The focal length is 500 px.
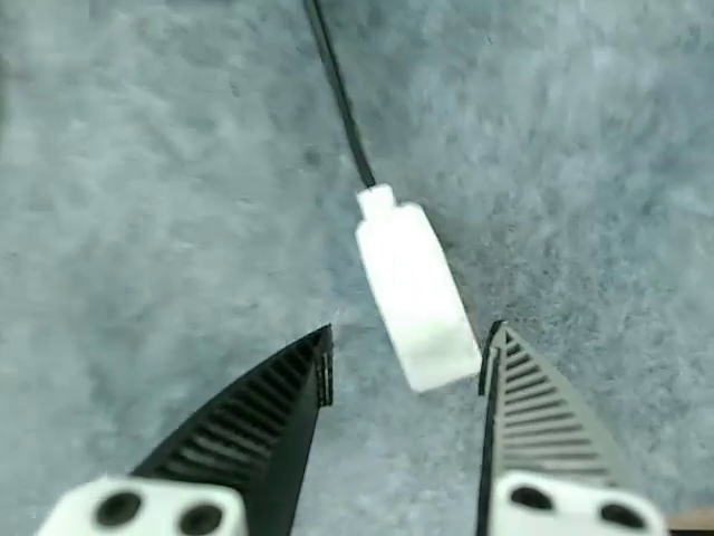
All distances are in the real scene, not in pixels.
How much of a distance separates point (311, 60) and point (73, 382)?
142mm

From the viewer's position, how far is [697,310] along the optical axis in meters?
0.146

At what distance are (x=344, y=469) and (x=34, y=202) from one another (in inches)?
5.50

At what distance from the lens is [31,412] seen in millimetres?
191

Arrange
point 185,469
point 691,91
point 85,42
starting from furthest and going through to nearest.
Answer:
point 85,42 > point 691,91 > point 185,469

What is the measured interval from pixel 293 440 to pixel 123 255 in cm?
10.3

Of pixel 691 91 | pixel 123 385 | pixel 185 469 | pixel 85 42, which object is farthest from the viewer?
pixel 123 385

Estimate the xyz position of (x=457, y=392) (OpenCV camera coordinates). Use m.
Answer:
(0.033, 0.040, 0.163)

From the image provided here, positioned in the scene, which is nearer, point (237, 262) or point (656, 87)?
point (656, 87)

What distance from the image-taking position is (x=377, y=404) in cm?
16.8

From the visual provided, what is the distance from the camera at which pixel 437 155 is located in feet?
0.483

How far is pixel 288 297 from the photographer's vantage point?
16.5cm

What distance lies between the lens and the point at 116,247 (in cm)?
17.0

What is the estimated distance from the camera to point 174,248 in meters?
0.166

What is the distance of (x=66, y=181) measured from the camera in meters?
0.167

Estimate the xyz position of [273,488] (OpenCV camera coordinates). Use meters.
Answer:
(-0.014, 0.038, 0.087)

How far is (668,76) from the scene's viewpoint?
13.3 cm

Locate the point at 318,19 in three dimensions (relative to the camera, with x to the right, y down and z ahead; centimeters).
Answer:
(-1.1, -7.0, 14.3)

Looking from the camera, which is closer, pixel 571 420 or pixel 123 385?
pixel 571 420

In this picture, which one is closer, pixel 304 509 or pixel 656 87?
pixel 656 87

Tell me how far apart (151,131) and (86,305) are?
0.216ft

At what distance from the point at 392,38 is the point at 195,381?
0.128m

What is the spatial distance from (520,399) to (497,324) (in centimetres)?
3.2
